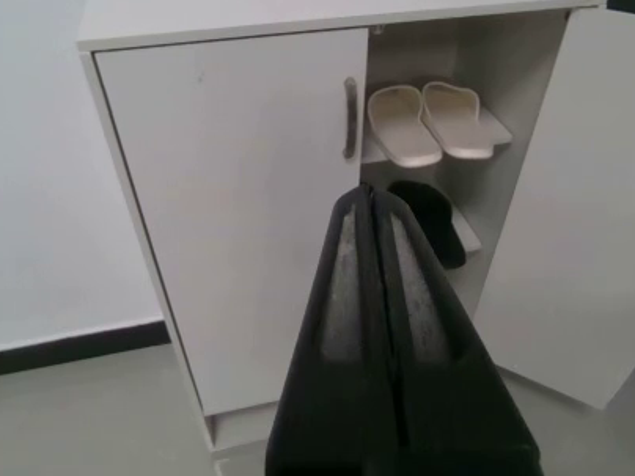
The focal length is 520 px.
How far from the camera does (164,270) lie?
0.635 meters

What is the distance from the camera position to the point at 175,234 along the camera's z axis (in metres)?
0.604

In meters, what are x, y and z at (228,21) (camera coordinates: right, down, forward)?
(-0.080, -0.195, 0.463)

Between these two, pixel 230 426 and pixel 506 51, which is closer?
pixel 506 51

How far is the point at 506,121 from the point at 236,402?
0.626m

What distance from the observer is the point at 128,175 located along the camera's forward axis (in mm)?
528

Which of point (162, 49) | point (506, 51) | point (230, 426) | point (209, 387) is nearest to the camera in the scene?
point (162, 49)

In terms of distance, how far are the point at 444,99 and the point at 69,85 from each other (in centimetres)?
54.7

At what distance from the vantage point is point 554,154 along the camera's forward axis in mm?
667

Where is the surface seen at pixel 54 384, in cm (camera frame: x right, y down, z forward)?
(-55.3, 30.7, 110.5)

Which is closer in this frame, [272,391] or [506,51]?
[506,51]

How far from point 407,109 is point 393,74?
6.23 inches

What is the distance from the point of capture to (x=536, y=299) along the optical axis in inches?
33.02

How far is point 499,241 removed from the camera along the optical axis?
793 mm

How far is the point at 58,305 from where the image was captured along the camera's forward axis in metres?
1.039

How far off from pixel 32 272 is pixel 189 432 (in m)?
0.430

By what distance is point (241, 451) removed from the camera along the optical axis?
3.349 feet

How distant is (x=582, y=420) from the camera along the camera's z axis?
1073mm

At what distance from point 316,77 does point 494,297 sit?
529 millimetres

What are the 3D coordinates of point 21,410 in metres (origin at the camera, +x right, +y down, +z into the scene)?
(-0.601, 0.351, 1.068)

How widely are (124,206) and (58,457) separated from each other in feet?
1.670

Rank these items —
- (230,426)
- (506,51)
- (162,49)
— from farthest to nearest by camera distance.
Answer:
(230,426) → (506,51) → (162,49)

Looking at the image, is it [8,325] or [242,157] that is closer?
[242,157]
